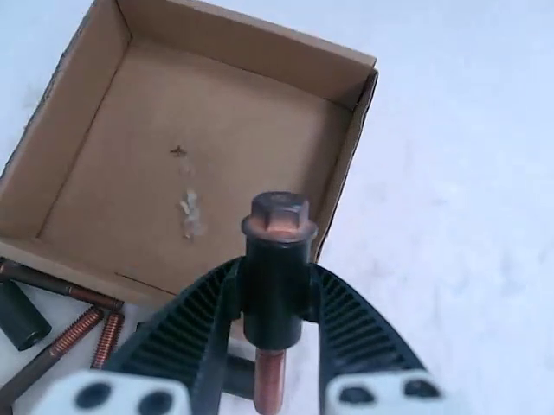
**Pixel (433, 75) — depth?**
244 millimeters.

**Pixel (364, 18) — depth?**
251 millimeters.

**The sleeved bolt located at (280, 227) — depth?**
113 millimeters.

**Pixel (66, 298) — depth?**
210 millimeters.

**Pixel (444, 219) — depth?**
226 millimeters.

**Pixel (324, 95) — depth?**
234 millimeters.

